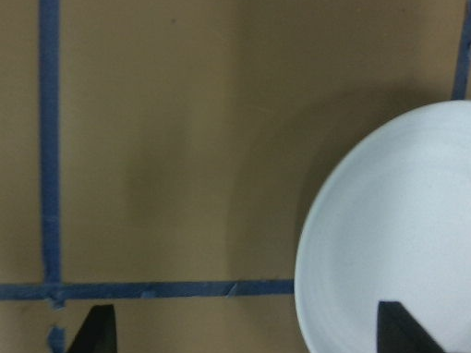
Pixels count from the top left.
Input: Quick one: in the hand's frame, is the plate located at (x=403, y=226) up or down from the tool line, and how far in m? Reply in plain English.
Output: You need 0.002 metres up.
Input: Relative to my gripper, is the plate on the left or the right? Reply in plain English.
Output: I'm going with right.
Input: Tell me the distance from the viewpoint to the plate. I need it in m. Reply in plain English.
Output: The plate sits about 0.273 metres away.
